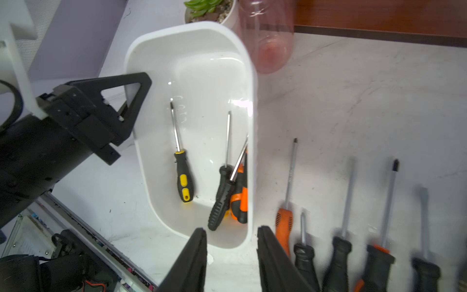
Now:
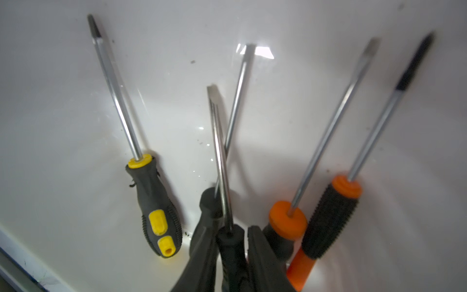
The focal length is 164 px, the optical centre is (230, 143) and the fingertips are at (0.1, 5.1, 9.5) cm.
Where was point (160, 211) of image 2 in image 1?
[185, 175]
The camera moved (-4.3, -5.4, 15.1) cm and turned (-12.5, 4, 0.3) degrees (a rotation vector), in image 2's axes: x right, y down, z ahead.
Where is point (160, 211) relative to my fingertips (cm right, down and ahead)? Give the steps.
Same point in image 1: (185, 175)
Lens distortion: small
With the camera's turn undone = (185, 175) rotated by (12.5, -4, -0.3) degrees = (173, 139)
Shift in y = 139 - 211 = -72 px
Pixels from centre = 139 - 143 = -4 px
Depth = (focal length × move down - pixels from centre × move ahead) / shift = (164 × (-5.4) - (-4) × 15.1) / (-72) = (-885.6 - (-60.4)) / (-72) = -825.2 / (-72) = 11.5 cm
Right of the camera ≈ -5.0 cm
Down from the camera ≈ 4.4 cm
Offset = (right, down, depth) - fingertips = (-5.0, 4.4, 11.5) - (0.1, 5.1, 9.5) = (-5.1, -0.7, 2.0) cm
Would closing now pinch that exact spot? no
